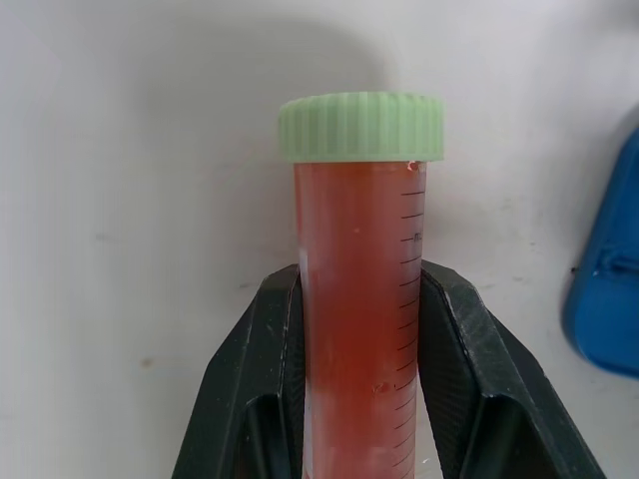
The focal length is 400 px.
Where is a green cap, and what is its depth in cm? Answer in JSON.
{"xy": [366, 125], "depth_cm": 6.7}
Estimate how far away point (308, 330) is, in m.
0.083
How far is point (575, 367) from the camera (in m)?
0.118
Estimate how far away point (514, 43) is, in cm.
10.1
